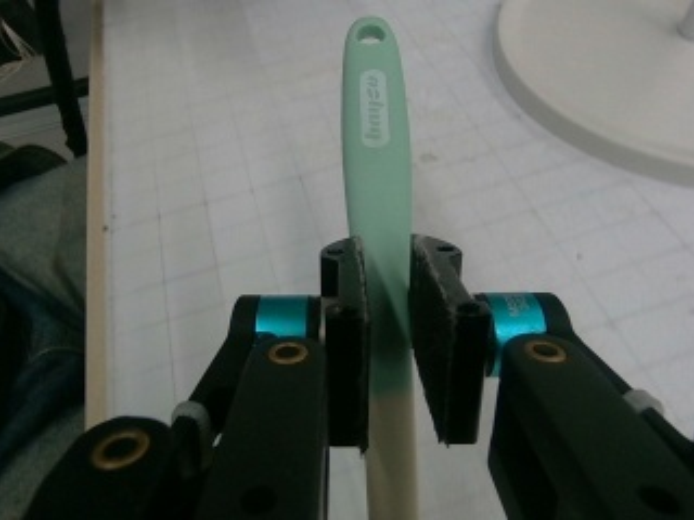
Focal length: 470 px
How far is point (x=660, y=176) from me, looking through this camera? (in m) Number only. 0.214
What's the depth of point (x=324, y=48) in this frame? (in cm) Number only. 29.4
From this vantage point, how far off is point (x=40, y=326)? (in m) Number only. 0.311
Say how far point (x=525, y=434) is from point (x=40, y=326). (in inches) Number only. 13.3
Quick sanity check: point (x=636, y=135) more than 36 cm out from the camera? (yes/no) No
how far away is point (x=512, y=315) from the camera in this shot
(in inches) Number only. 3.0
